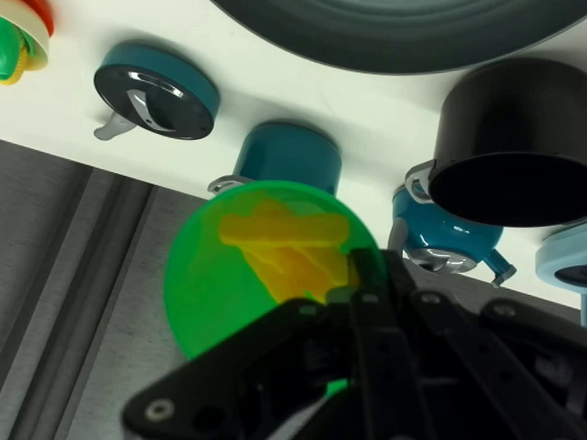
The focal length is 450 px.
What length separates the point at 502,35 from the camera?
0.837 ft

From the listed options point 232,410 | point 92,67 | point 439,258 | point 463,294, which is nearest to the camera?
point 232,410

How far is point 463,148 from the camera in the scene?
28.6cm

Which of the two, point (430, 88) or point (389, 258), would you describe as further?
point (430, 88)

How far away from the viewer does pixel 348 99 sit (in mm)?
392

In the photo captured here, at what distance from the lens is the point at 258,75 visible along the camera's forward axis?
389mm

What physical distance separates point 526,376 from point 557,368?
2.7 centimetres

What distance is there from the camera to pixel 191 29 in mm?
355

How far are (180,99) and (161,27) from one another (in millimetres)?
59

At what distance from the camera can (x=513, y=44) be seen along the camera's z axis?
0.251 metres

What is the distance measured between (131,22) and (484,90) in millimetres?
277

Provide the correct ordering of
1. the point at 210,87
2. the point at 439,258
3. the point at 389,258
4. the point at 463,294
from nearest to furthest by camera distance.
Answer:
the point at 389,258 < the point at 210,87 < the point at 439,258 < the point at 463,294

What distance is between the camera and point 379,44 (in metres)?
0.291

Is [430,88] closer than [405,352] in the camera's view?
No

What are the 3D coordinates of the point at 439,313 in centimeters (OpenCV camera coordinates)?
(3.9, 2.5, 12.0)

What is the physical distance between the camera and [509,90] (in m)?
0.291

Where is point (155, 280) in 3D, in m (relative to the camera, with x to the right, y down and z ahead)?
(-0.331, 0.146, 1.072)

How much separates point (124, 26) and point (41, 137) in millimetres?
337

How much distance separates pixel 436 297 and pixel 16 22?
369mm

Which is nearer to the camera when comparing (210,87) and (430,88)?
(430,88)

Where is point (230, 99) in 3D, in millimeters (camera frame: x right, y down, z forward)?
(-61, -116, 433)

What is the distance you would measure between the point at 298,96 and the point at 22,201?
37.84 inches

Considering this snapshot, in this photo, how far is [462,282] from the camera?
47.07 inches
